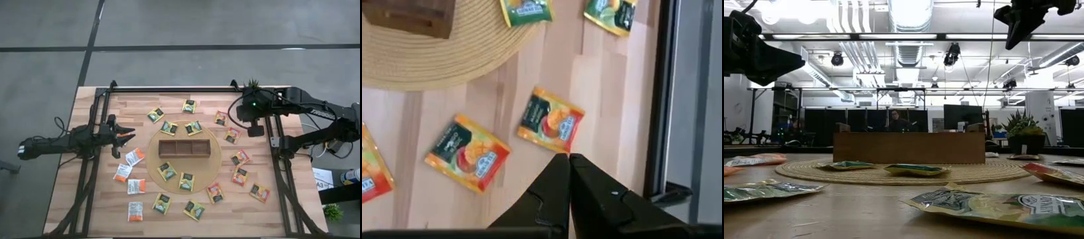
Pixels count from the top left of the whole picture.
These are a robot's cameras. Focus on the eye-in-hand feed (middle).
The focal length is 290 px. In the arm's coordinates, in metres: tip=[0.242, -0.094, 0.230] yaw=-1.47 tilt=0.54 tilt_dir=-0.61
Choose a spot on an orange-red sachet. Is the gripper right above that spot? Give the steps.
Orange-red sachet: pixel (548, 122)
Going straight down, the gripper lands at: (479, 143)
Gap right in the picture ≈ 0.086 m
Gap up in the picture ≈ 0.025 m
Picture right, in the arm's axes = (cos(yaw), sin(yaw)) = (cos(-1.47), sin(-1.47)) = (0.101, -0.995)
Picture up, in the arm's axes = (-sin(yaw), cos(yaw)) = (0.995, 0.101)
Move = gap right × picture right + gap up × picture up = 0.086 × (0.101, -0.995) + 0.025 × (0.995, 0.101) = (0.034, -0.083) m
Goal = tip + move = (0.242, -0.094) + (0.034, -0.083) = (0.276, -0.177) m
Length of the move = √(0.034² + (-0.083)²) = 0.090 m
Lined up (within 0.02 m)? 0.090 ≥ 0.02, so no
